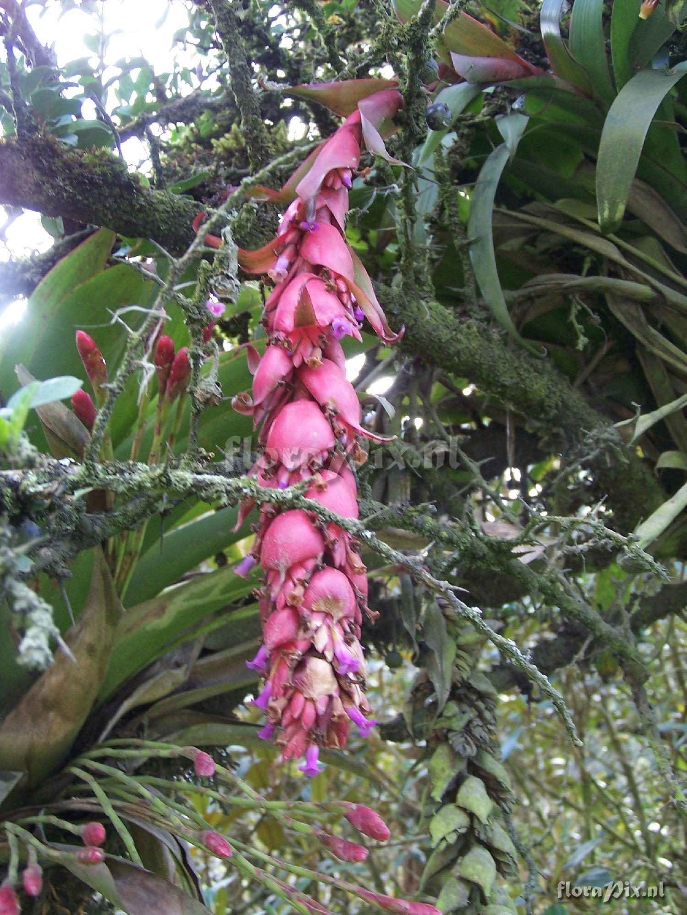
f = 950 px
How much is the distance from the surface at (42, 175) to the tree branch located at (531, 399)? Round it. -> About 0.37 m
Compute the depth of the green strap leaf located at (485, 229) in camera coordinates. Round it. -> About 0.67 m
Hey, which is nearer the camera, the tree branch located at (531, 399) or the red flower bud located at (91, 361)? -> The red flower bud
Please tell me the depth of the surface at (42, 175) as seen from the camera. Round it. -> About 0.59 m
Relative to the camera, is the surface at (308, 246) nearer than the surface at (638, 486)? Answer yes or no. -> Yes
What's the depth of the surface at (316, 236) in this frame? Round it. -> About 0.50 m
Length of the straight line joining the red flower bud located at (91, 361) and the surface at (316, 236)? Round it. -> About 0.14 m
